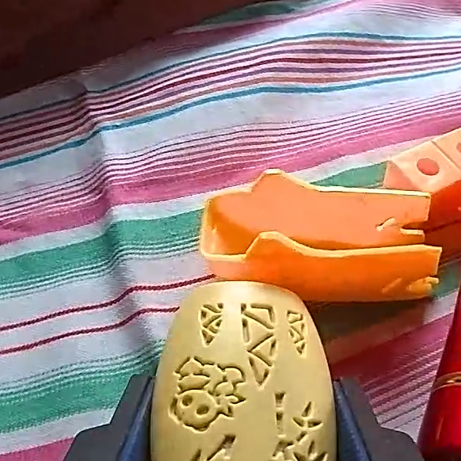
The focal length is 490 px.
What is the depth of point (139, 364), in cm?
12.9
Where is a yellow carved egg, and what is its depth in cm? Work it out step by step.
Pixel: (242, 396)
Edge pixels: (150, 435), (335, 435)
Apparent size = 335 - 150 = 185 px
Actual size ≈ 4.0 cm
Depth = focal length · actual size / apparent size = 490 · 4.0 / 185 = 10.6 cm
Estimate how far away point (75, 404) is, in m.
0.12
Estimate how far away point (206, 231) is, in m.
0.14
